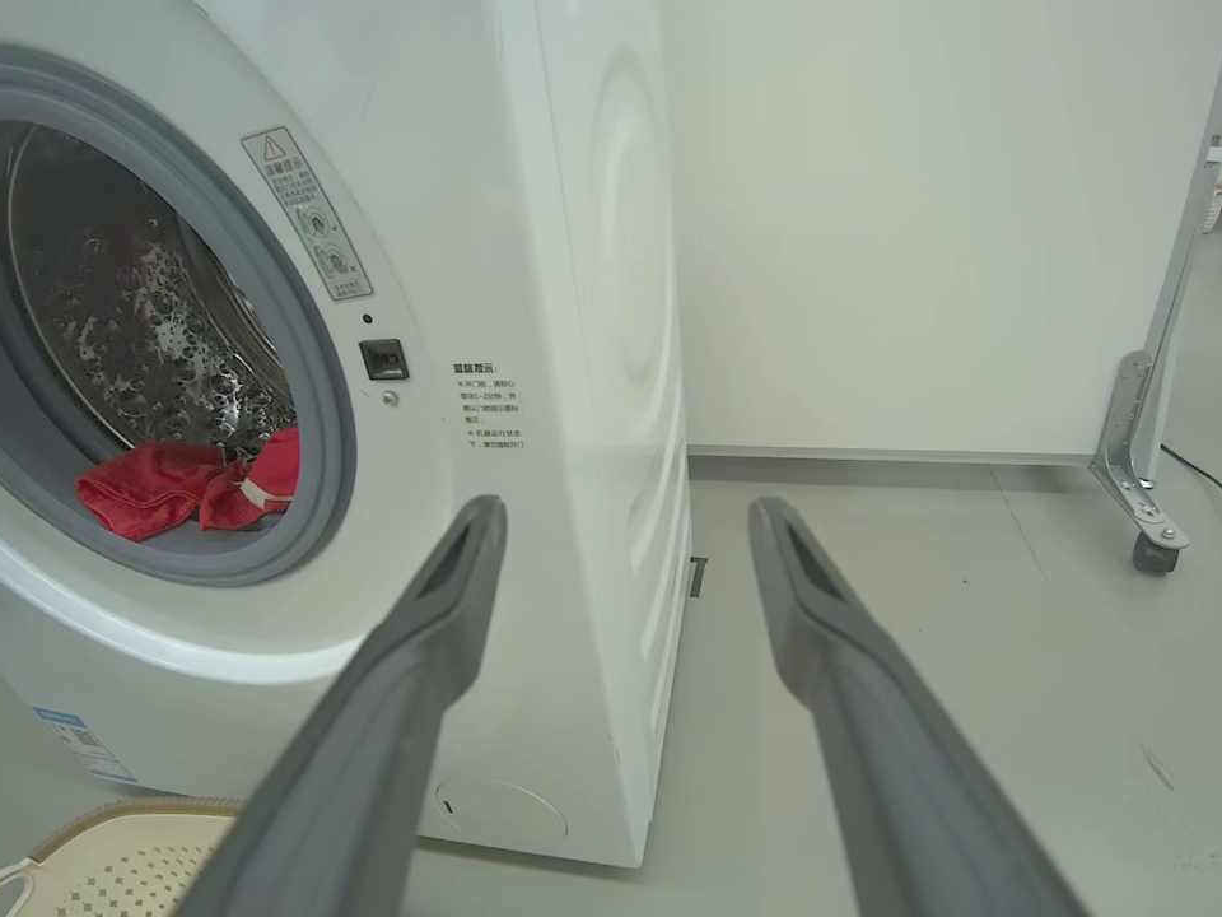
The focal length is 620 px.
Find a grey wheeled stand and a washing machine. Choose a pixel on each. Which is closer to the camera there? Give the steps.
Grey wheeled stand: at (1160, 539), depth ~ 75.4 cm
Washing machine: at (210, 220), depth ~ 30.3 cm
Depths: 30.3 < 75.4
Closer: washing machine
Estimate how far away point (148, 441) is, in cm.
53.0
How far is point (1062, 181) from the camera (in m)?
0.73
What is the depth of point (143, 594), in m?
0.49
